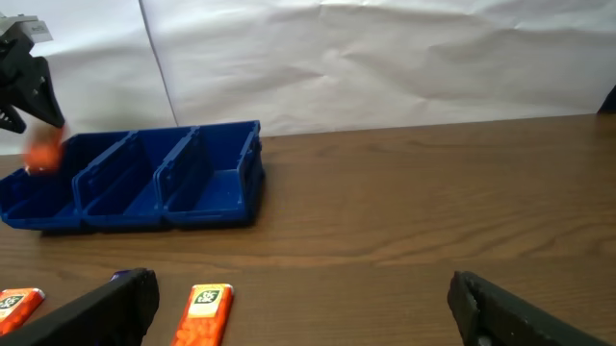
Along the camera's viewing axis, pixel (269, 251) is 13.7 inches out.
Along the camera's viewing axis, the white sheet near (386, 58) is 20.7 inches out.
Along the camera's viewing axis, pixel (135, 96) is 22.5 inches out.
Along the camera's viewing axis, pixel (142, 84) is 22.0 inches out.
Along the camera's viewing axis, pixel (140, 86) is 22.1 inches out.
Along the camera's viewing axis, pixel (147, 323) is 3.6 inches out.
